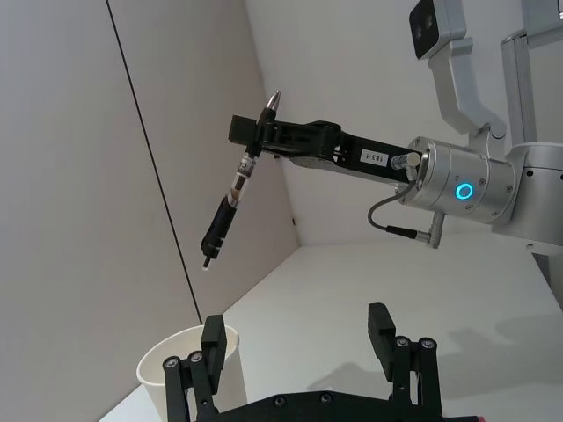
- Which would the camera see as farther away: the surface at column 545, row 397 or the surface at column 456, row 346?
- The farther one is the surface at column 456, row 346.
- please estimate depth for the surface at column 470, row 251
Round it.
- It's roughly 69 cm from the lens.
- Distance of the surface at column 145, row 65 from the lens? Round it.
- It's about 55 cm away.
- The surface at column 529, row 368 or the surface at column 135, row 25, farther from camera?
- I'd go with the surface at column 135, row 25.
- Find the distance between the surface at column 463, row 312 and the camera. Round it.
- It's about 48 cm away.
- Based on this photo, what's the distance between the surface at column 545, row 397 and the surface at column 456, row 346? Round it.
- That's roughly 10 cm.
